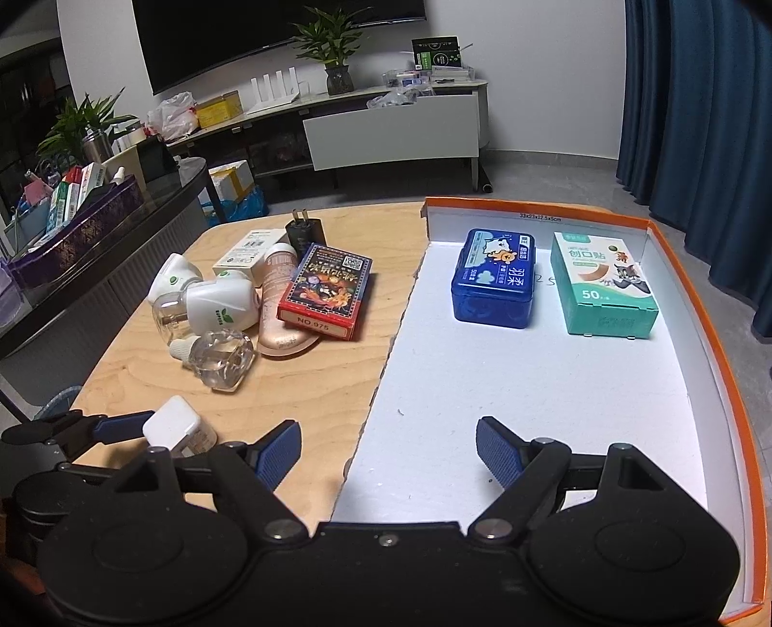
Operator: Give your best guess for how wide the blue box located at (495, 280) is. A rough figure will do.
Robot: Approximately 0.06m.
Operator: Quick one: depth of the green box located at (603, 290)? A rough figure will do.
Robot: Roughly 0.23m.
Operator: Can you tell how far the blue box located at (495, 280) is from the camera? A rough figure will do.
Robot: Depth: 0.24m.
